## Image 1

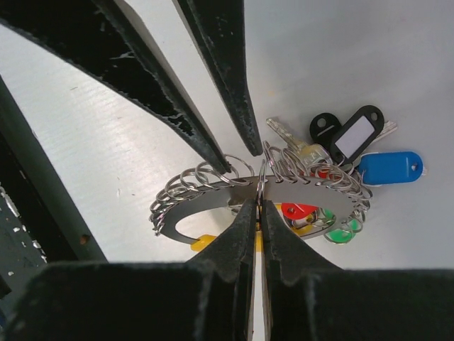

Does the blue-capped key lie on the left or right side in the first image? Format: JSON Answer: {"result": "right"}
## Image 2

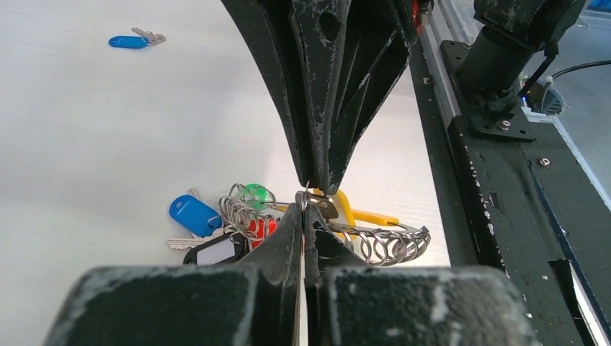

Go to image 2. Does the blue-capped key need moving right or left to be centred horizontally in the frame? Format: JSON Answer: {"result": "right"}
